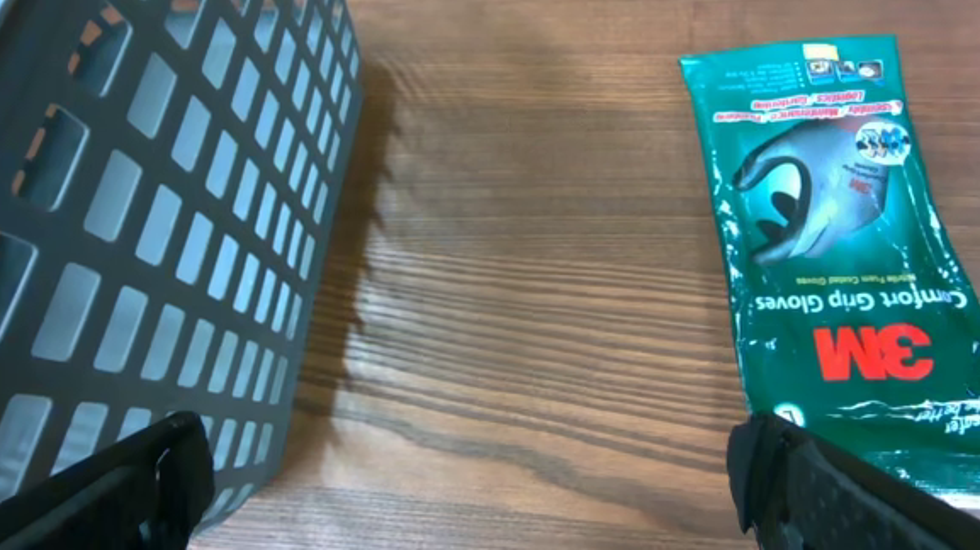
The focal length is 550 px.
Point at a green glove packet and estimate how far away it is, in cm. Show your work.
Location: (851, 280)
Edge pixels: (729, 300), (956, 257)
Size in pixels = sqrt((956 - 729)^2 + (300 - 257)^2) = 231 px
Physical size ≈ 13.2 cm
Distance from the camera = focal length * physical size / size in pixels = 550 * 13.2 / 231 = 31.4 cm
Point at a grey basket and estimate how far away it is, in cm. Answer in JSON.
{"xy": [123, 194], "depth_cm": 17.1}
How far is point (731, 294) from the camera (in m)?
0.329
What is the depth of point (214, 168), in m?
0.219
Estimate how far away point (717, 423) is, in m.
0.316
